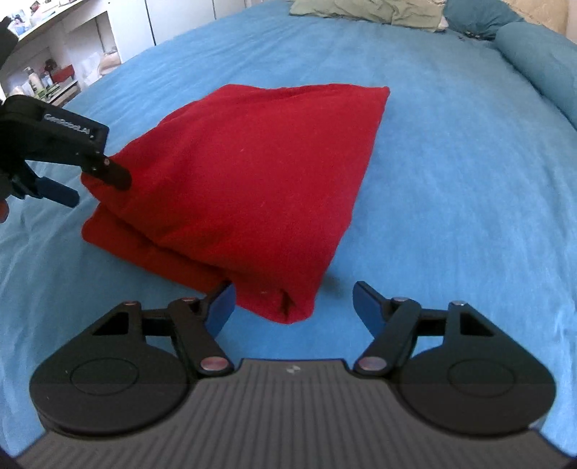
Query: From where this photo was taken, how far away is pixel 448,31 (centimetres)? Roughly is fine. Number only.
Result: 82
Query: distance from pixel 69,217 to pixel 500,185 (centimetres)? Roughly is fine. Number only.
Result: 47
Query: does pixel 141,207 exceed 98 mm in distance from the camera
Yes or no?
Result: Yes
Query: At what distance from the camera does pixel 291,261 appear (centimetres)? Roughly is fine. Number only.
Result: 14
